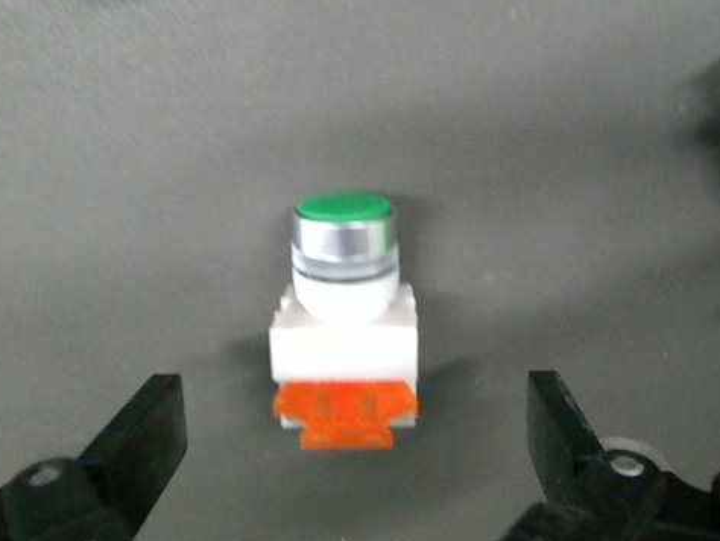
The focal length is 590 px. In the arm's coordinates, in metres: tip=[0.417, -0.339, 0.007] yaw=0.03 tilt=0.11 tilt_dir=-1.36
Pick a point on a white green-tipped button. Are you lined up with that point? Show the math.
White green-tipped button: pixel (345, 319)
Where the gripper would land: (358, 411)
Offset right in the image ≈ -0.002 m
Offset up in the image ≈ 0.031 m
Image right, in the arm's axes = (cos(yaw), sin(yaw)) = (cos(0.03), sin(0.03)) = (1.000, 0.030)
Image up, in the arm's axes = (-sin(yaw), cos(yaw)) = (-0.030, 1.000)
Move = offset right · image right + offset up · image up = -0.002 · (1.000, 0.030) + 0.031 · (-0.030, 1.000) = (-0.003, 0.031) m
Goal = tip + move = (0.417, -0.339) + (-0.003, 0.031) = (0.414, -0.308) m
Length of the move = √((-0.003)² + 0.031²) = 0.031 m
Lined up (within 0.02 m)? 0.031 ≥ 0.02, so no
